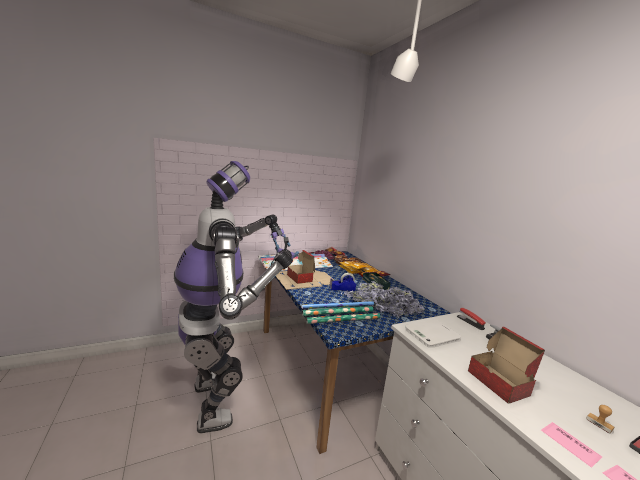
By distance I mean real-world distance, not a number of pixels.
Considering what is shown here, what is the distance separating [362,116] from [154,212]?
74.92 inches

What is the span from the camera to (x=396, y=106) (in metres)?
2.19

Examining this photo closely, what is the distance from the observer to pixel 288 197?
248.4cm

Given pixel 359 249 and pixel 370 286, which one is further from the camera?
pixel 359 249

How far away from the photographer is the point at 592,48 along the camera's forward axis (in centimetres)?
114.3

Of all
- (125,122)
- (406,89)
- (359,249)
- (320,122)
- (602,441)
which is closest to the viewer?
(602,441)

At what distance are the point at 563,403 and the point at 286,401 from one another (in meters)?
1.50

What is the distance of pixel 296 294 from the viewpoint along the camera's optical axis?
1.82 m

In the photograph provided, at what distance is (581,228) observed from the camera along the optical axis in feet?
3.90

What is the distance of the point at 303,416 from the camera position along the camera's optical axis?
1.81m

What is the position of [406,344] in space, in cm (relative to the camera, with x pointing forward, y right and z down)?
(136.9, 41.5, 50.1)

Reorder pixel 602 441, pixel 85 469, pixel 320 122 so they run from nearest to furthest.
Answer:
pixel 602 441, pixel 85 469, pixel 320 122

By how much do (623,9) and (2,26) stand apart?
9.542ft

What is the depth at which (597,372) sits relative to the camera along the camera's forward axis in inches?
45.36

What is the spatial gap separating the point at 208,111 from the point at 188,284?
1.32 metres

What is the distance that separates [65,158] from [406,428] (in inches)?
98.94

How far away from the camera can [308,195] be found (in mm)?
2558

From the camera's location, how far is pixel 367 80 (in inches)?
98.88

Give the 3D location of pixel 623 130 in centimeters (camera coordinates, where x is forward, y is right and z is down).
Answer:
(106.8, 113.4, -40.9)

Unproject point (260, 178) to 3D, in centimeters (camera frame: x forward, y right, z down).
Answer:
(234.1, -48.7, -50.4)

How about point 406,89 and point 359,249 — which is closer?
point 406,89

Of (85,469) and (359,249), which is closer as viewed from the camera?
(85,469)

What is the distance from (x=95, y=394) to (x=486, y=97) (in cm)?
293.6
